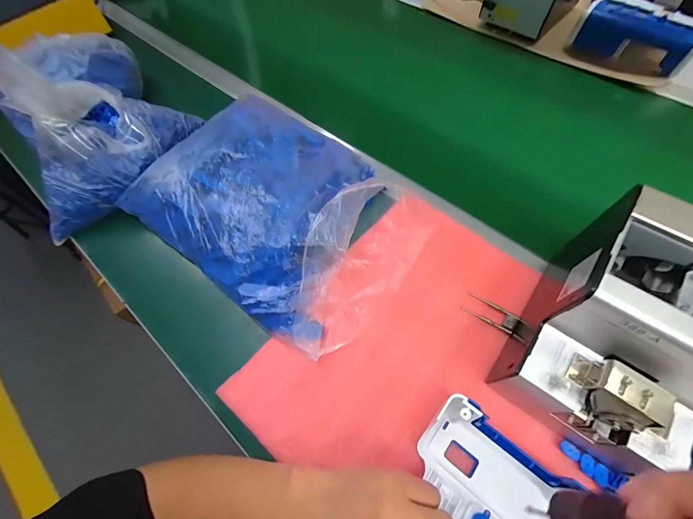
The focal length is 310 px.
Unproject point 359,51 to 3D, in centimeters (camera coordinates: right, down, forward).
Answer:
(4.8, -74.5, 111.1)

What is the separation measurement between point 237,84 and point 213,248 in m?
0.44

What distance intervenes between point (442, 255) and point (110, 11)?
2.859 ft

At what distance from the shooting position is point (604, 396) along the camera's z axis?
0.763 feet

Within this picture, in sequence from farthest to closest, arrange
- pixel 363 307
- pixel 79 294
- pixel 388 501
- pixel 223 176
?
pixel 79 294, pixel 223 176, pixel 363 307, pixel 388 501

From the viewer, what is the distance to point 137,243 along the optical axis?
55.9 centimetres

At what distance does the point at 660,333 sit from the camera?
20.5 centimetres

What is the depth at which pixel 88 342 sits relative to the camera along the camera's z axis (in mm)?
1109

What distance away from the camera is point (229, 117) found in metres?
0.46

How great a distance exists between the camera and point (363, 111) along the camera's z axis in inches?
46.89

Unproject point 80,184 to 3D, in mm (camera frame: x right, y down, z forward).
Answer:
(-361, -102, 423)

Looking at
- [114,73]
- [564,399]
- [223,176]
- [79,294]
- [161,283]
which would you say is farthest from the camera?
[79,294]

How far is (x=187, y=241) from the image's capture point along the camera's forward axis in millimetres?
381

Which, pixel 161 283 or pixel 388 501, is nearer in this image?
pixel 388 501

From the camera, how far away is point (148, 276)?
65.2 cm

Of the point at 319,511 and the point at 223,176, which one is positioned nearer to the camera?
the point at 319,511

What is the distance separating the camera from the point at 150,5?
0.78m

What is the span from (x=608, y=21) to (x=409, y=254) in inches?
21.57

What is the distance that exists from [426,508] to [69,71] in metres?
0.67

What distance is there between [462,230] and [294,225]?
7.87 inches

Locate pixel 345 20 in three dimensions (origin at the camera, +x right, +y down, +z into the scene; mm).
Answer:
(-4, -823, 1066)

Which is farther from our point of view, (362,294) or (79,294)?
(79,294)

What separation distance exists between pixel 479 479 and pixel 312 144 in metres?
0.42
